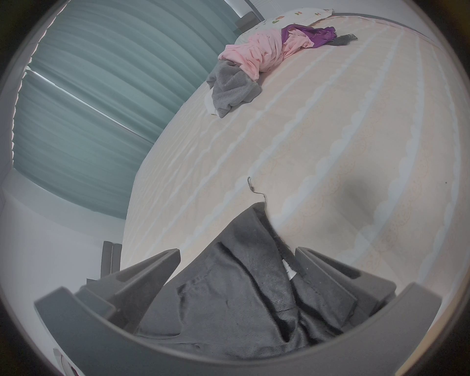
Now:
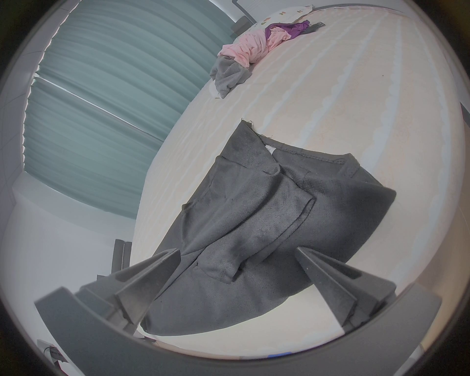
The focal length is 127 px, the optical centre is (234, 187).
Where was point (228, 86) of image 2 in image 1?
[229, 104]
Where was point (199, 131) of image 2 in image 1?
[190, 162]
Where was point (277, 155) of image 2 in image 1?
[296, 287]
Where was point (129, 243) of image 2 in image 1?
[119, 245]
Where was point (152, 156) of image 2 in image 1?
[142, 157]
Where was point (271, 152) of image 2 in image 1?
[289, 279]
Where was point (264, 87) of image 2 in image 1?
[284, 128]
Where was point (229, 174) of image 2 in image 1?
[231, 279]
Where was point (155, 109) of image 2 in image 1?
[145, 108]
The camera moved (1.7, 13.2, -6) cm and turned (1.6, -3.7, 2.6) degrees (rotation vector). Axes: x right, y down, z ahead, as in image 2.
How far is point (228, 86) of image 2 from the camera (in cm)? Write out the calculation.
Same point in image 1: (229, 104)
Lens distortion: too large to triangulate
Estimated depth ≈ 34.0 cm
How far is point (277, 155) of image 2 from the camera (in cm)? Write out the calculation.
Same point in image 1: (296, 287)
Lens distortion: too large to triangulate
Estimated depth ≈ 14.7 cm
